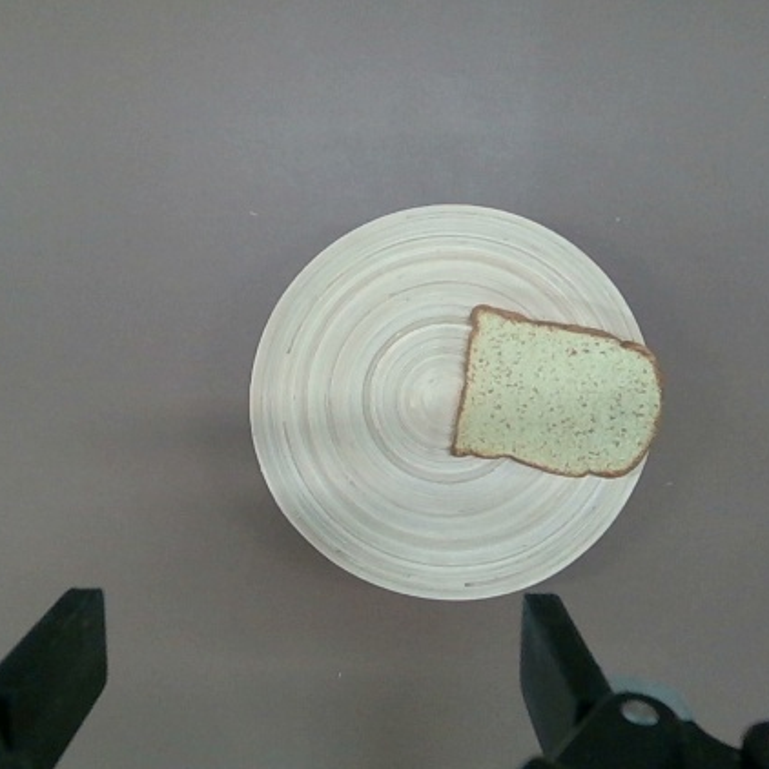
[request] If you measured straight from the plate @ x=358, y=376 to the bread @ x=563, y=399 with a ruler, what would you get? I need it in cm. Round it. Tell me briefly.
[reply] Between the plate @ x=358, y=376 and the bread @ x=563, y=399, the distance is 15 cm.
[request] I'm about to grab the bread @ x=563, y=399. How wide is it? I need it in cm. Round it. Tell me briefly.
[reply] The true width of the bread @ x=563, y=399 is 14 cm.
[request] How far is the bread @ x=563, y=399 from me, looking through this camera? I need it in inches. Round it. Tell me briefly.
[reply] From where the picture was taken, the bread @ x=563, y=399 is about 20 in away.
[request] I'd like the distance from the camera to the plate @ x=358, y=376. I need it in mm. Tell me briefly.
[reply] The camera is separated from the plate @ x=358, y=376 by 548 mm.
